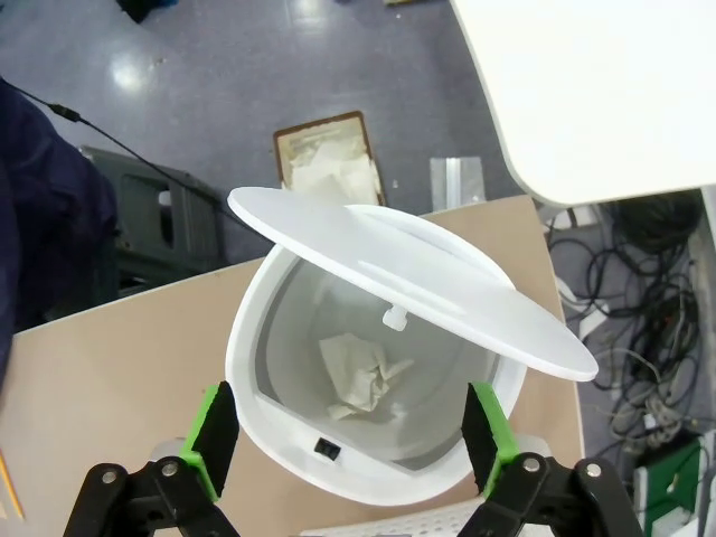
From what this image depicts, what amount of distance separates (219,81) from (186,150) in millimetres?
282

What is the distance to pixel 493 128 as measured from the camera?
3.814 ft

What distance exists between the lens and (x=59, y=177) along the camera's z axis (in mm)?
502

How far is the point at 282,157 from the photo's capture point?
1.05m

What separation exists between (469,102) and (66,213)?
44.98 inches

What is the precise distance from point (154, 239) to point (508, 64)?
837mm

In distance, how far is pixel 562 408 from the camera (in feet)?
0.94

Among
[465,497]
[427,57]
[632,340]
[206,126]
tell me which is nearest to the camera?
[465,497]

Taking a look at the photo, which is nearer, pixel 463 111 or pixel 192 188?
pixel 192 188

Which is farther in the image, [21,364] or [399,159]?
[399,159]

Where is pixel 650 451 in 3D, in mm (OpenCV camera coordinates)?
(973, 571, 1013)

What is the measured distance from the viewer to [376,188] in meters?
1.01

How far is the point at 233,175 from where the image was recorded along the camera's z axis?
4.132 ft

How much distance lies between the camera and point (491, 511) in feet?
0.24

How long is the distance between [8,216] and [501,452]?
0.56m

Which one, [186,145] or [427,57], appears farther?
[186,145]

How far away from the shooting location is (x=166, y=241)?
91.9 centimetres

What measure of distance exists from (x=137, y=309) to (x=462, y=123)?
1119 millimetres

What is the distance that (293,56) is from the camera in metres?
1.26

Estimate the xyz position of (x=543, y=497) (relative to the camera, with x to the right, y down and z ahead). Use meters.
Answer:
(0.045, 0.053, 0.081)

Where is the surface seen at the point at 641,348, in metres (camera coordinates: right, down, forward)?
(0.896, 0.218, 1.053)

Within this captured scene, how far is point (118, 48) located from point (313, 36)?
92.4 centimetres

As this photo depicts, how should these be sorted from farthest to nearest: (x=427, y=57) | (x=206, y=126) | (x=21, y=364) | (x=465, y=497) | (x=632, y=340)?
(x=206, y=126) > (x=427, y=57) > (x=632, y=340) > (x=21, y=364) > (x=465, y=497)
